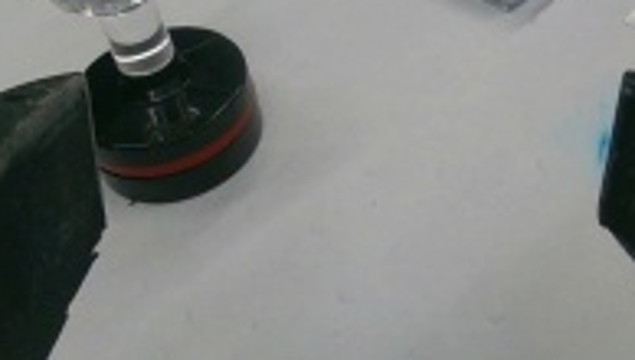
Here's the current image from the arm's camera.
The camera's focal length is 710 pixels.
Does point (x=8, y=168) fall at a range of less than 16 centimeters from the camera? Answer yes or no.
yes

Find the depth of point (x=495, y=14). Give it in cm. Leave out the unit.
23.2

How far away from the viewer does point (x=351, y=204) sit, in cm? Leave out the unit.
19.3

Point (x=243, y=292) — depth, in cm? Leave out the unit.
18.0

